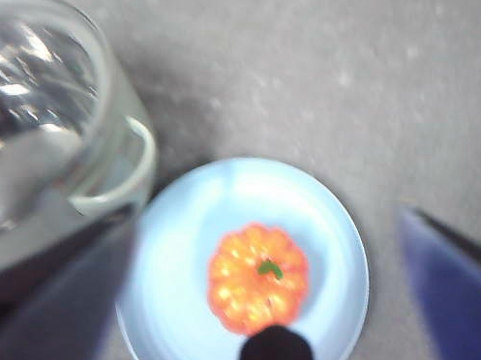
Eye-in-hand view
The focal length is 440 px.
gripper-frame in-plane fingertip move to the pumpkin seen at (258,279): 0.007 m left, then 0.141 m down
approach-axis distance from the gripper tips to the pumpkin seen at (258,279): 0.137 m
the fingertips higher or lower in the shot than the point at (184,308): higher
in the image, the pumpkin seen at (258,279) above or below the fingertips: below
